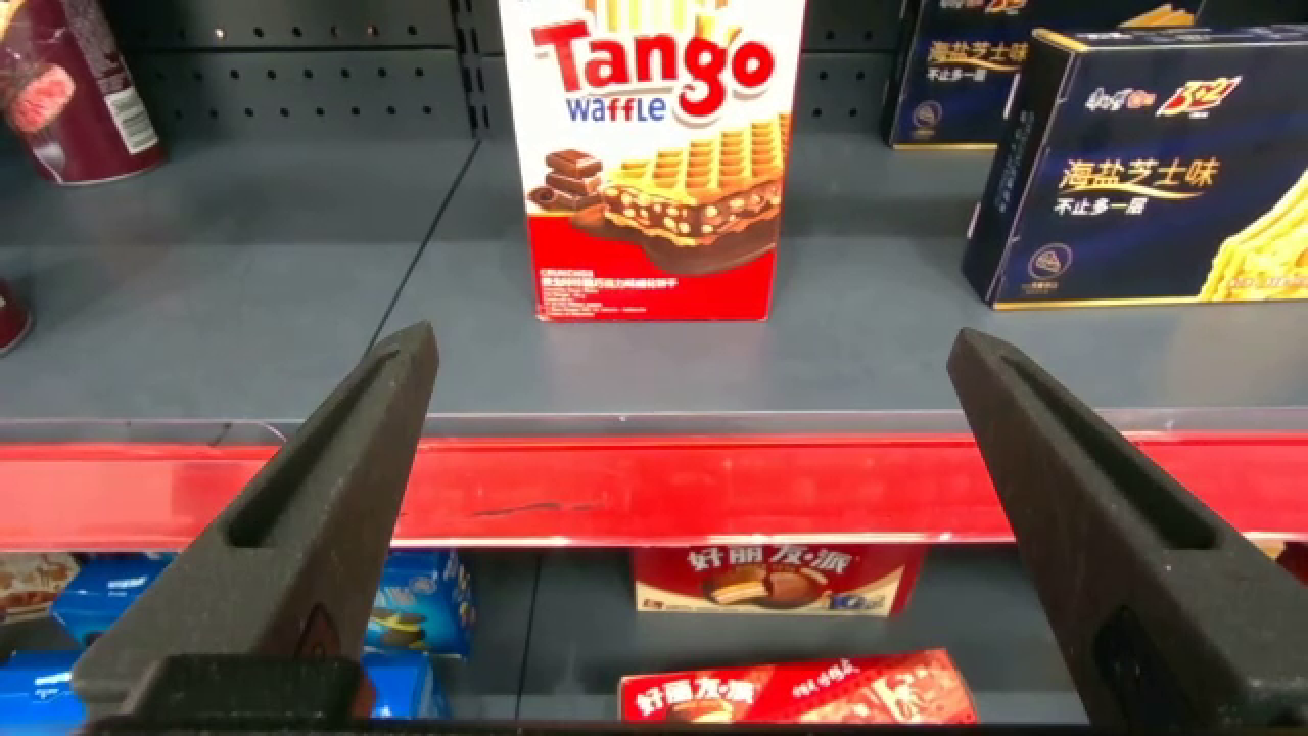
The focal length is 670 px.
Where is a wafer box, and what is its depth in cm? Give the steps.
Location: (652, 152)
Endpoints: (520, 160), (787, 160)
Span in the image = 787 − 520 = 267 px
Real span ≈ 9.5 cm
Depth = focal length × real span / span in the image = 670 × 9.5 / 267 = 23.8 cm
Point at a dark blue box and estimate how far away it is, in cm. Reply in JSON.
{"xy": [1145, 166], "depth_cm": 24.6}
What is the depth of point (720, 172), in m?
0.239
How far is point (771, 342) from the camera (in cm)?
26.6
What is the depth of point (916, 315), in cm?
27.8
